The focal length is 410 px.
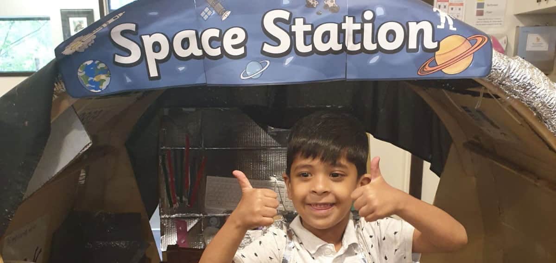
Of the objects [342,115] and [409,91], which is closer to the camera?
[342,115]

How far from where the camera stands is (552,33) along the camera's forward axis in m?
1.69

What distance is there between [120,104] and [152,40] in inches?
23.1

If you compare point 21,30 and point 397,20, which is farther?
point 21,30

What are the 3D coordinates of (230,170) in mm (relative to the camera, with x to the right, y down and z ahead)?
(-182, 150, 1569)

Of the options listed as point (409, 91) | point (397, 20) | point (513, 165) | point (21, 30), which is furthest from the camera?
point (21, 30)

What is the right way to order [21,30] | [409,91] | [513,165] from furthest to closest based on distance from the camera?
1. [21,30]
2. [409,91]
3. [513,165]

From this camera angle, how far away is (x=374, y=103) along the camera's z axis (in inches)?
60.0

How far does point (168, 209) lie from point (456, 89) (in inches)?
42.6

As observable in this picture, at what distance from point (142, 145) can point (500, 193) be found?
1.35 metres

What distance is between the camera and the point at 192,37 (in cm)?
79

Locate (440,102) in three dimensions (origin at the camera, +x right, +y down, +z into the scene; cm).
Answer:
(52, -9, 132)

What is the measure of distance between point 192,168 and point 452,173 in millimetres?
981

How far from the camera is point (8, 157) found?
787 mm

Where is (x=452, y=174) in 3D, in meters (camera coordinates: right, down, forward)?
(0.65, 0.16, 1.53)

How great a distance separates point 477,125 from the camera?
1248 mm

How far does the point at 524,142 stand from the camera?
40.9 inches

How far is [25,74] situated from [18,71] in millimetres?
41

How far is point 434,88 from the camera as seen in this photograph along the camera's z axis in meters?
1.18

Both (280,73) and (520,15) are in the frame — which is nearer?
(280,73)

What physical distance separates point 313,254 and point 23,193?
0.59 metres

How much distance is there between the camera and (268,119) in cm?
155

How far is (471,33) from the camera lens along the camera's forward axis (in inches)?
31.0
